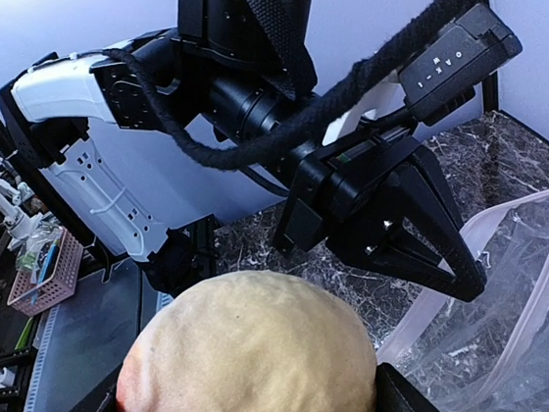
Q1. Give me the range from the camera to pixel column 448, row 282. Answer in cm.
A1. Around 15.5 cm.

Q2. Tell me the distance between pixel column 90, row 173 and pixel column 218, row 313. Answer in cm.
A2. It's about 38.6 cm.

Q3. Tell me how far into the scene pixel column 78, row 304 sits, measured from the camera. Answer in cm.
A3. Looks like 68.0 cm.

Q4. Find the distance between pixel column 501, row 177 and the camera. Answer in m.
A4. Estimated at 0.506 m.

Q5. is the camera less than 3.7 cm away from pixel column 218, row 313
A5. no

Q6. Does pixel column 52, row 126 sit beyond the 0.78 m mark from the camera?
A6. no

